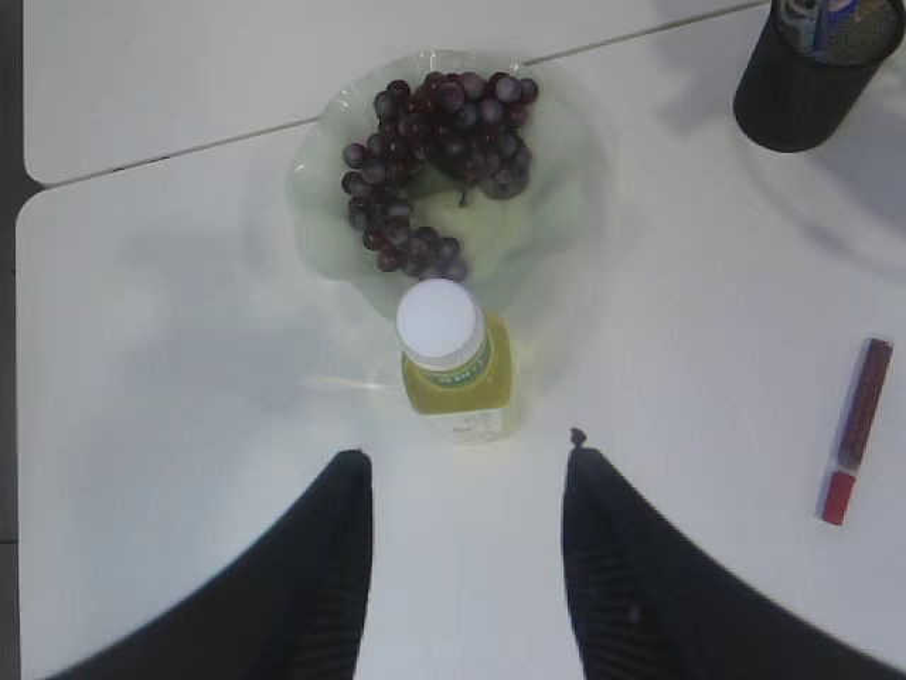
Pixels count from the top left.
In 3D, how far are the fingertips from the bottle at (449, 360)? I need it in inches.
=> Around 7.8in, I'd say.
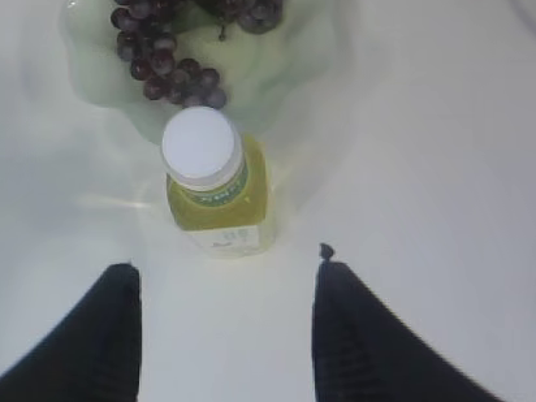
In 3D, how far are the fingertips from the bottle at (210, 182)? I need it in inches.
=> Around 7.8in, I'd say.
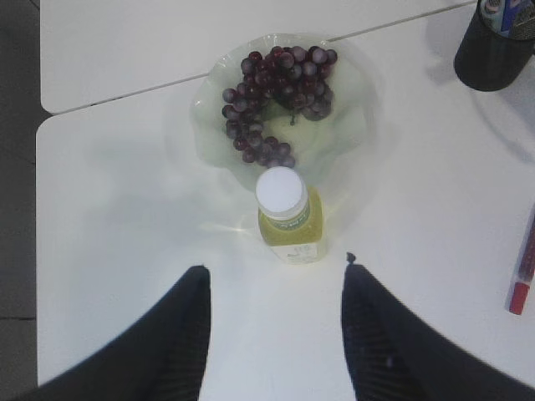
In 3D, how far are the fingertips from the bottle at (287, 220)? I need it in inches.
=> Around 8.5in, I'd say.
